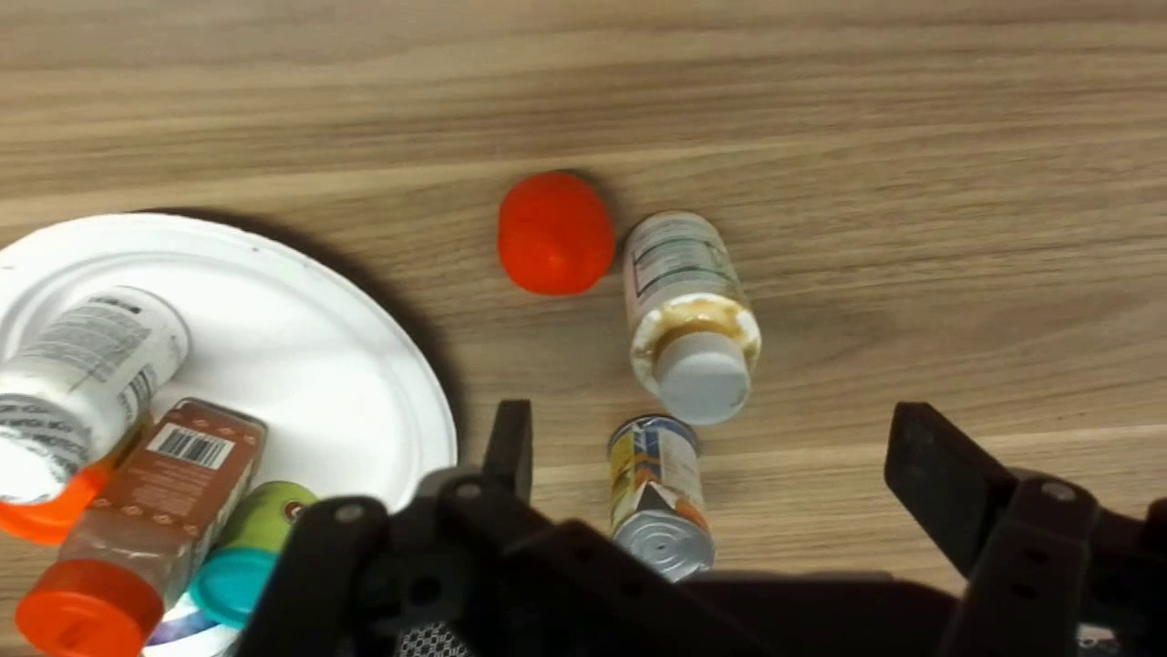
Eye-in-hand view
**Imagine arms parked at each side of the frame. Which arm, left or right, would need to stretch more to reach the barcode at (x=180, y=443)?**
right

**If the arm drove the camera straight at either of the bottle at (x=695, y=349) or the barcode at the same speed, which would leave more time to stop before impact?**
the barcode

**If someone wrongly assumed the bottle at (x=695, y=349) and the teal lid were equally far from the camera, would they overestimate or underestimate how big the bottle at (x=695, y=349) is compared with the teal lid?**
overestimate

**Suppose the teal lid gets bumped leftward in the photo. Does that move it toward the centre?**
no

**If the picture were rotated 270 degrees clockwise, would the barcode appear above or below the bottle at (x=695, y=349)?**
below

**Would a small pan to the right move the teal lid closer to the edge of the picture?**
yes

